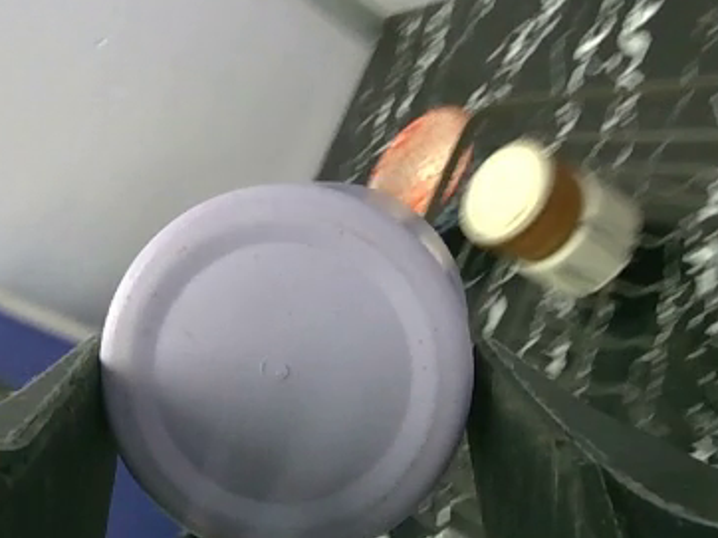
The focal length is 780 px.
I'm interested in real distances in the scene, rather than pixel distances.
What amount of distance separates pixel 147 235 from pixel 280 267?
28.47 inches

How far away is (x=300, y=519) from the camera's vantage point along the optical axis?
4.82 inches

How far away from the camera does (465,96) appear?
743 mm

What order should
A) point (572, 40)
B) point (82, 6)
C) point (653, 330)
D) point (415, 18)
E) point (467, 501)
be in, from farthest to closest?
point (415, 18)
point (82, 6)
point (572, 40)
point (467, 501)
point (653, 330)

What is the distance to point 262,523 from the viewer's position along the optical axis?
12.2cm

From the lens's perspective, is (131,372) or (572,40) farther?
(572,40)

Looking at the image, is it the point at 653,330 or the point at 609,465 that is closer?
the point at 609,465

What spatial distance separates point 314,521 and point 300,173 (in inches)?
31.53

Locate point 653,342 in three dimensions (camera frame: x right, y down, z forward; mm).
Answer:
(178, 44, 485)

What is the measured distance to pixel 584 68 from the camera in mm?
636

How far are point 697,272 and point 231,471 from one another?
0.43 metres

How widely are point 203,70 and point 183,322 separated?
2.470 ft

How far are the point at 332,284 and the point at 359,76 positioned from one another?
0.83 meters

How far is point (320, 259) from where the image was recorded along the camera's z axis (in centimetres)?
12.0

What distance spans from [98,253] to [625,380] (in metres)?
0.53

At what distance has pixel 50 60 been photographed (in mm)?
734

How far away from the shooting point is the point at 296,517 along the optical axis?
12.2 centimetres

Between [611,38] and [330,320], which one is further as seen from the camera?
[611,38]

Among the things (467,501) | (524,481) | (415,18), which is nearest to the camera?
(524,481)

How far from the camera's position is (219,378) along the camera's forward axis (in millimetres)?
121

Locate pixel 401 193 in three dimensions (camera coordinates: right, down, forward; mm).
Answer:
(37, -67, 690)

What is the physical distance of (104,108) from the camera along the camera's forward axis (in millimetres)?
770

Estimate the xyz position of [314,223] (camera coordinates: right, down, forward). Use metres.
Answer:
(-0.007, -0.007, 0.120)
